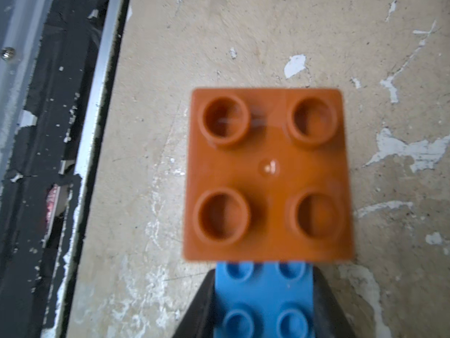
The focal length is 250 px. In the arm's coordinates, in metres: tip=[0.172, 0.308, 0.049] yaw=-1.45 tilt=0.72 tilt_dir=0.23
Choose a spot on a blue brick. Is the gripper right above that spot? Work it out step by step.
Blue brick: pixel (263, 311)
Where the gripper would land: (261, 283)
Error right in the image ≈ 0.003 m
Error up in the image ≈ -0.003 m
Image right, in the arm's axes = (cos(yaw), sin(yaw)) = (cos(-1.45), sin(-1.45)) = (0.121, -0.993)
Image up, in the arm's axes = (-sin(yaw), cos(yaw)) = (0.993, 0.121)
Move = error right × image right + error up × image up = 0.003 × (0.121, -0.993) + (-0.003) × (0.993, 0.121) = (-0.003, -0.003) m
Target = tip + move = (0.172, 0.308) + (-0.003, -0.003) = (0.169, 0.305) m
Distance to move = √((-0.003)² + (-0.003)²) = 0.004 m
Lined up (within 0.02 m)? 0.004 < 0.02, so yes
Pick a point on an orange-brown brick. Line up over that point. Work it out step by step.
Orange-brown brick: pixel (270, 174)
Where the gripper would land: (261, 283)
Error right in the image ≈ 0.006 m
Error up in the image ≈ 0.034 m
Image right, in the arm's axes = (cos(yaw), sin(yaw)) = (cos(-1.45), sin(-1.45)) = (0.121, -0.993)
Image up, in the arm's axes = (-sin(yaw), cos(yaw)) = (0.993, 0.121)
Move = error right × image right + error up × image up = 0.006 × (0.121, -0.993) + 0.034 × (0.993, 0.121) = (0.034, -0.002) m
Target = tip + move = (0.172, 0.308) + (0.034, -0.002) = (0.206, 0.306) m
Distance to move = √(0.034² + (-0.002)²) = 0.034 m
Lined up before the move (within 0.02 m)? 0.034 ≥ 0.02, so no
